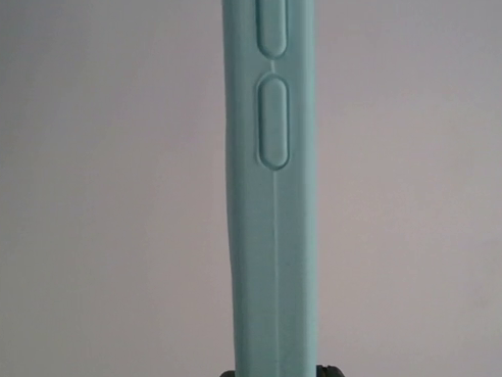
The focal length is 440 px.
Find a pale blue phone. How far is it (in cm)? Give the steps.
Position in the image: (268, 13)
Opposite edges: (228, 233), (315, 232)
Size in pixels = sqrt((315 - 228)^2 + (233 - 232)^2) = 87 px
Real size: about 1.2 cm
Depth = focal length * real size / size in pixels = 440 * 1.2 / 87 = 6.1 cm
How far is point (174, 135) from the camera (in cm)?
50.2
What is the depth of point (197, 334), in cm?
51.8
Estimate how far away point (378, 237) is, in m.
0.581
